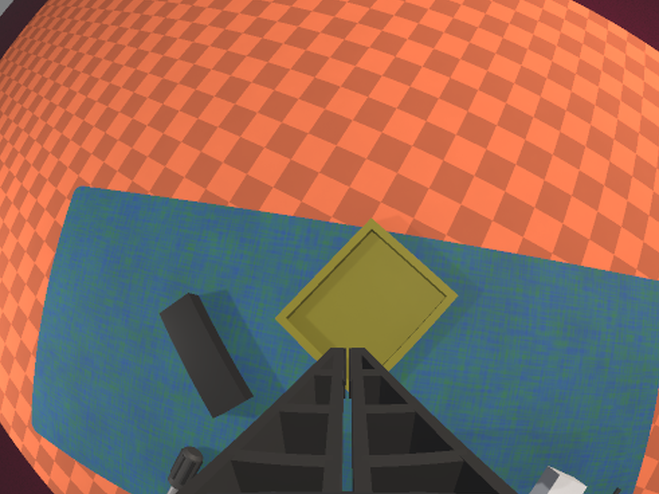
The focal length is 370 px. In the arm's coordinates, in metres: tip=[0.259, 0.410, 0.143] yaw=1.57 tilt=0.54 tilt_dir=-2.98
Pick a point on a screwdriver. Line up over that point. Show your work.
Screwdriver: pixel (184, 469)
Where the gripper would land: (368, 342)
Gap right in the picture: about -0.151 m
Gap up in the picture: about -0.116 m
Picture right, in the arm's axes = (cos(yaw), sin(yaw)) = (cos(1.57), sin(1.57)) = (0.001, 1.000)
Picture up, in the arm's axes = (-sin(yaw), cos(yaw)) = (-1.000, 0.001)
Move = gap right * picture right + gap up * picture up = -0.151 * (0.001, 1.000) + (-0.116) * (-1.000, 0.001) = (0.116, -0.151) m
Target = tip + move = (0.259, 0.410) + (0.116, -0.151) = (0.375, 0.259) m
Distance to move = sqrt(0.116^2 + (-0.151)^2) = 0.190 m
Lined up before moving (within 0.02 m)? 0.190 >= 0.02, so no
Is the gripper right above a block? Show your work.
Block: pixel (204, 355)
Where the gripper would land: (368, 342)
Gap right in the picture: about -0.129 m
Gap up in the picture: about -0.015 m
Picture right, in the arm's axes = (cos(yaw), sin(yaw)) = (cos(1.57), sin(1.57)) = (0.001, 1.000)
Picture up, in the arm's axes = (-sin(yaw), cos(yaw)) = (-1.000, 0.001)
Move = gap right * picture right + gap up * picture up = -0.129 * (0.001, 1.000) + (-0.015) * (-1.000, 0.001) = (0.015, -0.129) m
Target = tip + move = (0.259, 0.410) + (0.015, -0.129) = (0.274, 0.281) m
Distance to move = sqrt(0.015^2 + (-0.129)^2) = 0.130 m
Lined up (within 0.02 m)? 0.130 >= 0.02, so no
